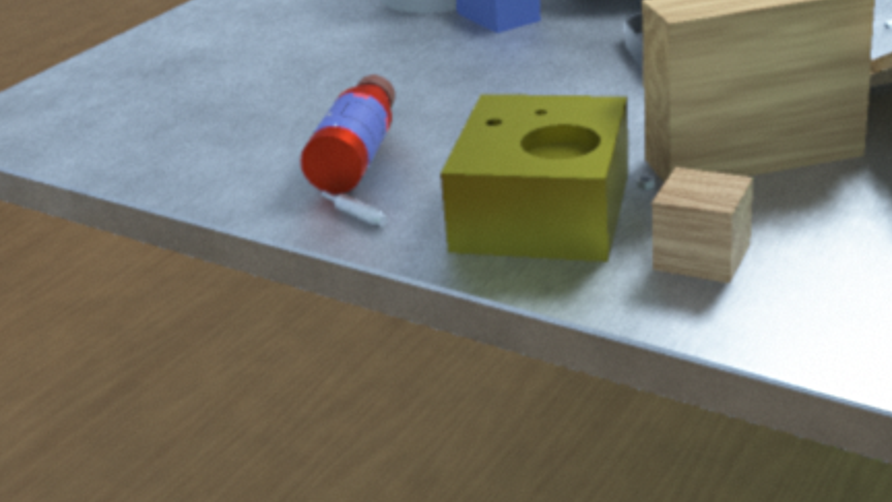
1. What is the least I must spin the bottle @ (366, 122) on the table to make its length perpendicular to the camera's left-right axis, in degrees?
14°
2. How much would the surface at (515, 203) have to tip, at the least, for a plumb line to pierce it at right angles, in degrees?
90°
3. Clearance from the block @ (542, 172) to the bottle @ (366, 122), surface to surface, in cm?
6.9 centimeters
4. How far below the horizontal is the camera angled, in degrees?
31°
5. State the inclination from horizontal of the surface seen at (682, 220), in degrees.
90°
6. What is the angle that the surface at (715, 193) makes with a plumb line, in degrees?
90°
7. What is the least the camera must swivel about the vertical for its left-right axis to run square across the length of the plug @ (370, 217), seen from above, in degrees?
41°
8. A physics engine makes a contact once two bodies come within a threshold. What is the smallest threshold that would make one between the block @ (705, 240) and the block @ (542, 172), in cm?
2.5 centimeters
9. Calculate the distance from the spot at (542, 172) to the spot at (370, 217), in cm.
12.1 centimeters
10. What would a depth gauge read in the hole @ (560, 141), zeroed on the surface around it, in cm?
1.2 centimeters
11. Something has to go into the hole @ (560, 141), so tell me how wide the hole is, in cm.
4.6 centimeters
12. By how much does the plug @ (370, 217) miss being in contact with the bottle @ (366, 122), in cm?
0.7 centimeters
